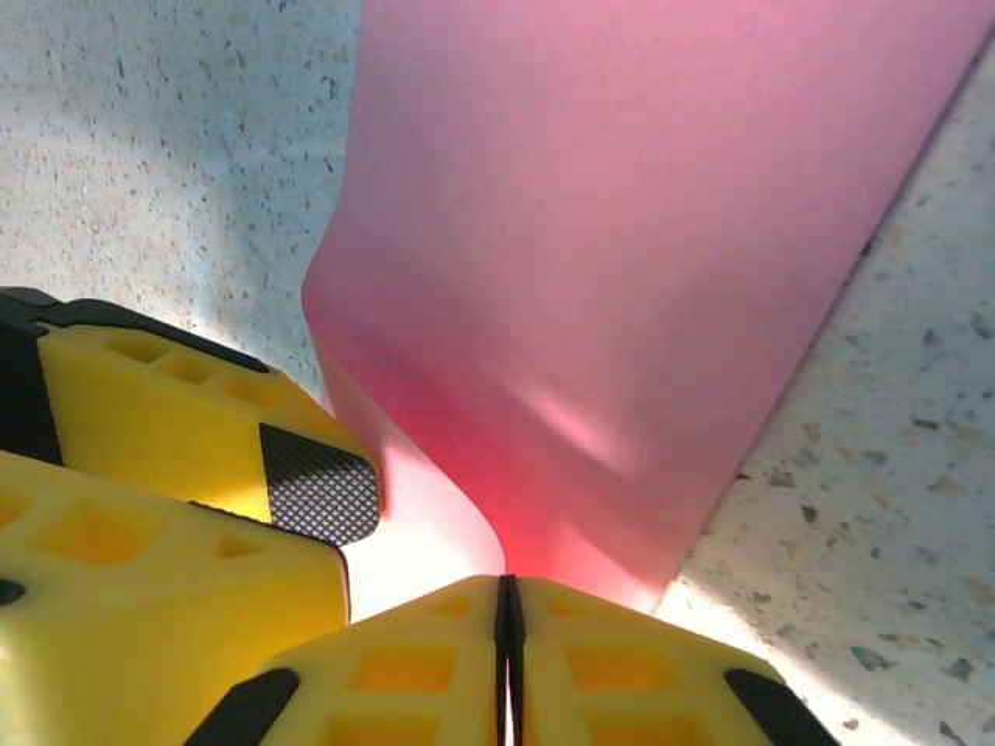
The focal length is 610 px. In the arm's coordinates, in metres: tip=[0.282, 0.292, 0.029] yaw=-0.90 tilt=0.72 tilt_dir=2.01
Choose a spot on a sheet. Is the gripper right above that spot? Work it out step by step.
Sheet: pixel (622, 233)
Where the gripper would land: (586, 544)
Error right in the image ≈ 0.005 m
Error up in the image ≈ 0.055 m
Image right, in the arm's axes = (cos(yaw), sin(yaw)) = (cos(-0.90), sin(-0.90)) = (0.622, -0.783)
Image up, in the arm's axes = (-sin(yaw), cos(yaw)) = (0.783, 0.622)
Move = error right × image right + error up × image up = 0.005 × (0.622, -0.783) + 0.055 × (0.783, 0.622) = (0.046, 0.030) m
Goal = tip + move = (0.282, 0.292) + (0.046, 0.030) = (0.328, 0.322) m
Length of the move = √(0.046² + 0.030²) = 0.055 m
Lined up (within 0.02 m)? 0.055 ≥ 0.02, so no
